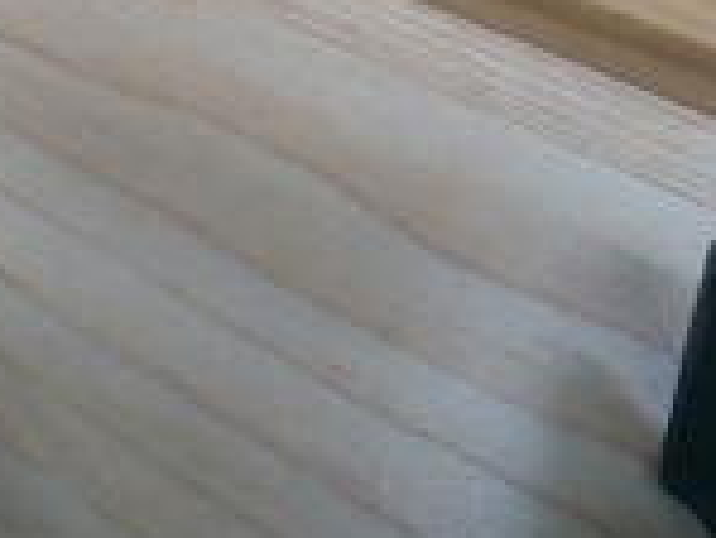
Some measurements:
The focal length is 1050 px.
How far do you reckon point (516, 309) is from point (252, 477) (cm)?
3.3 cm
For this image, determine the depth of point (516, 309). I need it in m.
0.115 m
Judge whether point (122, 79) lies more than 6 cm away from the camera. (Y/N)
Y
